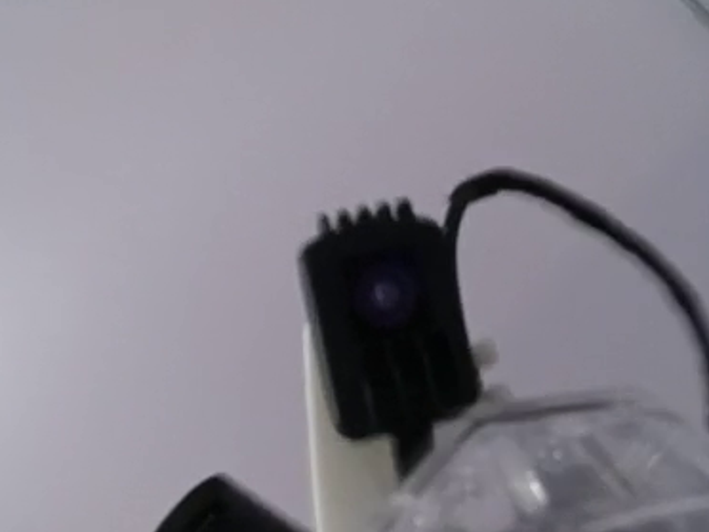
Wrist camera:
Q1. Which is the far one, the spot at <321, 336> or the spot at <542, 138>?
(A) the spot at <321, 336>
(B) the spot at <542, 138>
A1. (B)

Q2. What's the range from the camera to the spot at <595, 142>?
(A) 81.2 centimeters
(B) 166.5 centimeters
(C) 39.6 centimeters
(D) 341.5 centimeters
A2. (A)

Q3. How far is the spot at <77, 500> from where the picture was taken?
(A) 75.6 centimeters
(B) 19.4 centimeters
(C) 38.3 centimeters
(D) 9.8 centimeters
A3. (A)

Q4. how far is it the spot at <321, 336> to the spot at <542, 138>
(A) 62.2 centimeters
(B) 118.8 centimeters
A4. (A)

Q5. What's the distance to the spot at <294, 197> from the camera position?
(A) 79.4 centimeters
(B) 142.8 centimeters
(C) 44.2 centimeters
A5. (A)

